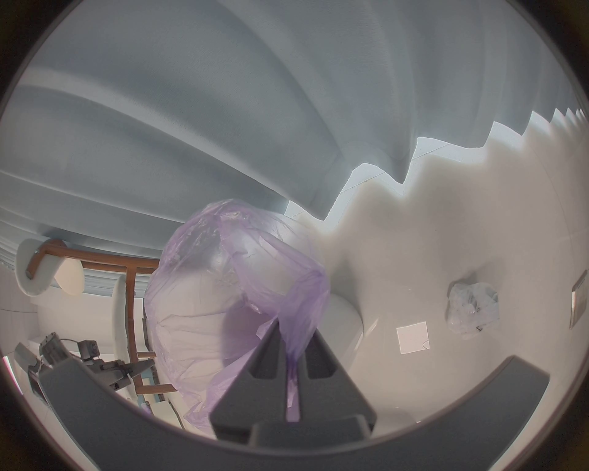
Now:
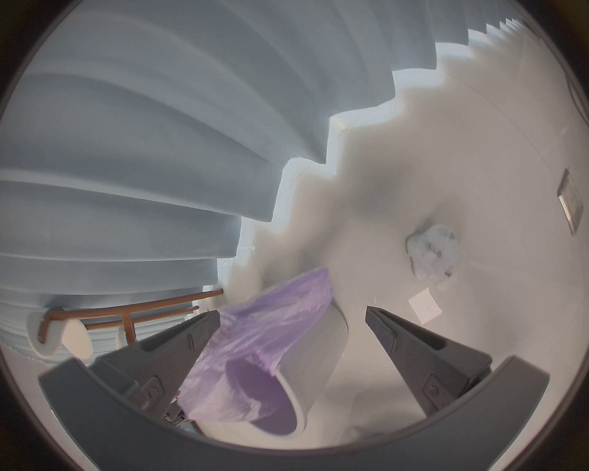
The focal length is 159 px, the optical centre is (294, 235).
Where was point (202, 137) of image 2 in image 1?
[297, 106]
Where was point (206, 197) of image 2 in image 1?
[279, 174]
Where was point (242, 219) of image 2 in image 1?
[289, 204]
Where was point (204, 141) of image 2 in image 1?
[298, 112]
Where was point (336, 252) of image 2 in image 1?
[380, 272]
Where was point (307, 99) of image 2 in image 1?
[412, 114]
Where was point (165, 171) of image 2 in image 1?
[247, 129]
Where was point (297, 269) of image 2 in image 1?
[333, 274]
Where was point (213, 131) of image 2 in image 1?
[309, 104]
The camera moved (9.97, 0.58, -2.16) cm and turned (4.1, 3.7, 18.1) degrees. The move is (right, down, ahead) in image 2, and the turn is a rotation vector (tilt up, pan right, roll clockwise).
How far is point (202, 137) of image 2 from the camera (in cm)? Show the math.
Match in image 1: (297, 106)
Lens distortion: too large to triangulate
Depth ≈ 23.6 cm
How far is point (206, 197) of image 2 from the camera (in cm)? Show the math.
Match in image 1: (279, 174)
Lens distortion: too large to triangulate
Depth ≈ 27.5 cm
